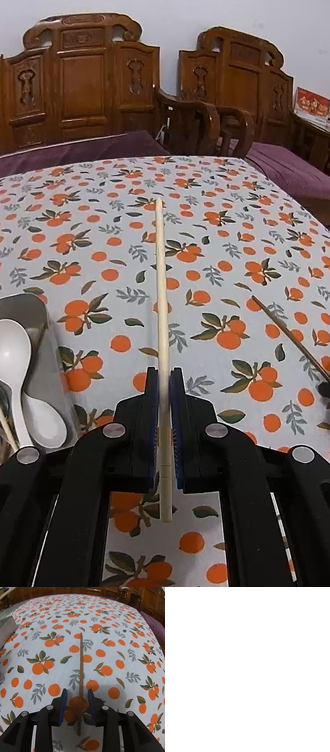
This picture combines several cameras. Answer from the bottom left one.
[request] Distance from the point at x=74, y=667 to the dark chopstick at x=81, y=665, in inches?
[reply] Just about 0.5 in.
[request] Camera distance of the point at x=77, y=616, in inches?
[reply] 9.5 in, roughly.
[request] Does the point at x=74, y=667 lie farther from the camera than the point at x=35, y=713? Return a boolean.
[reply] true
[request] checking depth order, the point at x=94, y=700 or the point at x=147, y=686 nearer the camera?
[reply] The point at x=94, y=700 is nearer the lens.
